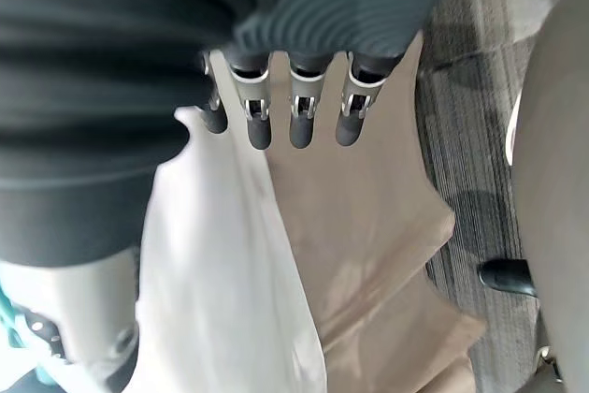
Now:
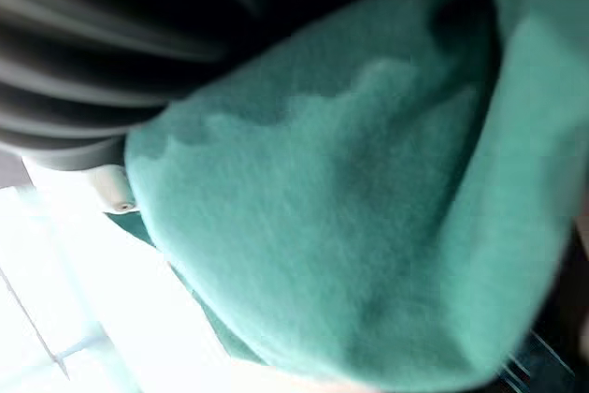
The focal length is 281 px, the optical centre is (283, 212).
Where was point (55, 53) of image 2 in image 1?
on the gripper
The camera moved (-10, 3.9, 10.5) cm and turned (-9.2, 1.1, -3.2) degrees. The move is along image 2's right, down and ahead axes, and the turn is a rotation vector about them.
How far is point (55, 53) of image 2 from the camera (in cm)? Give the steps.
Same point in image 1: it moves with the camera, so can't triangulate
Depth ≈ 5.3 cm
